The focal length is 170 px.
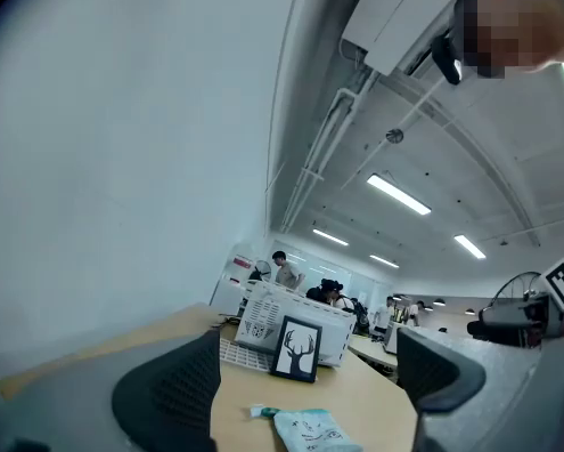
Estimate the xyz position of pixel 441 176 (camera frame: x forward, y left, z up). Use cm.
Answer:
(234.0, -288.4, 103.8)

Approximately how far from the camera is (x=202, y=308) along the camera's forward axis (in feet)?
2.89

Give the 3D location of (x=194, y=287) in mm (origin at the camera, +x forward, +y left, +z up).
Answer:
(1160, 647, -422)

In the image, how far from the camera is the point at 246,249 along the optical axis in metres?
1.97

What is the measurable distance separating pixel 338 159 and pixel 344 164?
18.1 centimetres

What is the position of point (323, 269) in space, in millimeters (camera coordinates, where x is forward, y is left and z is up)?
(5010, -1237, -1340)

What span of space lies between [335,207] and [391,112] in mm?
3275

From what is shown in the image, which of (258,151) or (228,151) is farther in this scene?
(258,151)

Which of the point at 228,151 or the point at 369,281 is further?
the point at 369,281

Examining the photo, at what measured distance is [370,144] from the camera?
2.66m

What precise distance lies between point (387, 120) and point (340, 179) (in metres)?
1.90

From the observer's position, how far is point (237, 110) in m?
0.79

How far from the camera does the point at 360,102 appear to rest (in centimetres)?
148.7

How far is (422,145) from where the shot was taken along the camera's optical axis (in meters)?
2.12

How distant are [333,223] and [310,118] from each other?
3.37 metres

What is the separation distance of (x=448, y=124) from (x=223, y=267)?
3215 millimetres

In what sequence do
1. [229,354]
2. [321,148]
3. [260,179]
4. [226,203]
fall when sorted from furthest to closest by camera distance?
[321,148]
[260,179]
[226,203]
[229,354]

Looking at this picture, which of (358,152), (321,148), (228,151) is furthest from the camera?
(358,152)

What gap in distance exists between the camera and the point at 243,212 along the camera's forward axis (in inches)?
71.78

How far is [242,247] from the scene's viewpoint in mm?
1981

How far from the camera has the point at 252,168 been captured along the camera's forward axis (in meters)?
1.48

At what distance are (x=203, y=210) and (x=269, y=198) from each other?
2.07m

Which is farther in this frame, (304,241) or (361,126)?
(304,241)
